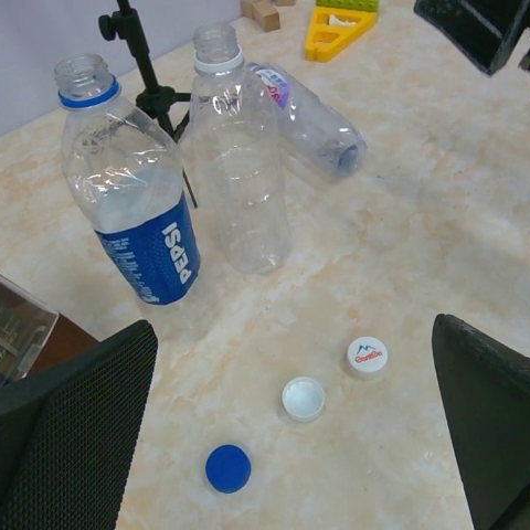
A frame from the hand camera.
If this photo were rotated 90 degrees clockwise, would the white cap at (367, 353) be below or above the dark blue cap at (226, 463)?

below

Using only one horizontal arrow key, which one, left or right, walks a crosshair from the white cap at (367, 353) onto the dark blue cap at (226, 463)?

left

If you convert top-origin pixel y to y-up coordinates using y' = height - y, which has the larger y', the dark blue cap at (226, 463) or the white cap at (367, 353)?

the white cap

